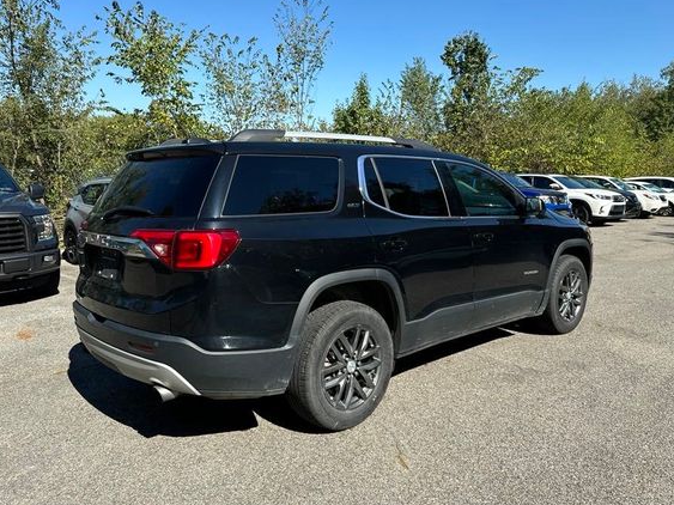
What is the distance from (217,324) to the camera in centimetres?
298

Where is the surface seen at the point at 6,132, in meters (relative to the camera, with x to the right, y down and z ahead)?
(-7.95, -2.90, 13.46)

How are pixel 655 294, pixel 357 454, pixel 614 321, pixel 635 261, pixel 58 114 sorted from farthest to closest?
pixel 58 114, pixel 635 261, pixel 655 294, pixel 614 321, pixel 357 454

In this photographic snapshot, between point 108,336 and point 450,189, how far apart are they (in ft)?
8.85

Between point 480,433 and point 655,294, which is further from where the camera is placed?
point 655,294

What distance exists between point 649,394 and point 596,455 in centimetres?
121

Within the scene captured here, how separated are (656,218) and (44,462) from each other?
24767mm

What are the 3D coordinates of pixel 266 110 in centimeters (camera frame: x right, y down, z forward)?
(-184, -370, 1456)

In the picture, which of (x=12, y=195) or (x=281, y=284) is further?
(x=12, y=195)

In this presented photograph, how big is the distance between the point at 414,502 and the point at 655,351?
3.47 m

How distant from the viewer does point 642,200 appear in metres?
22.4

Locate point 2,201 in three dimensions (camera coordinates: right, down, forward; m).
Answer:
(-4.00, -0.61, 6.70)

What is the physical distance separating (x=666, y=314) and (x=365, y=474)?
511 cm

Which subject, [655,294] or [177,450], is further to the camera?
[655,294]

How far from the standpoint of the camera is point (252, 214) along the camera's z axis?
3.15m

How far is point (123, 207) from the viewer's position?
3520mm

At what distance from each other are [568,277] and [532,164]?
22.0m

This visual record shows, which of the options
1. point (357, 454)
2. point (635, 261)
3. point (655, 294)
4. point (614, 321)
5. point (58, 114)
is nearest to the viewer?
point (357, 454)

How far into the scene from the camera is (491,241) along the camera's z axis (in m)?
4.56

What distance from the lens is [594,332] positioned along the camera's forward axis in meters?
5.74

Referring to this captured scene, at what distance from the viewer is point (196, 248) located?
2.96 m

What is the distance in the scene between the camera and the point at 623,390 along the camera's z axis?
13.6 feet

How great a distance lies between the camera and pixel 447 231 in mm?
4156
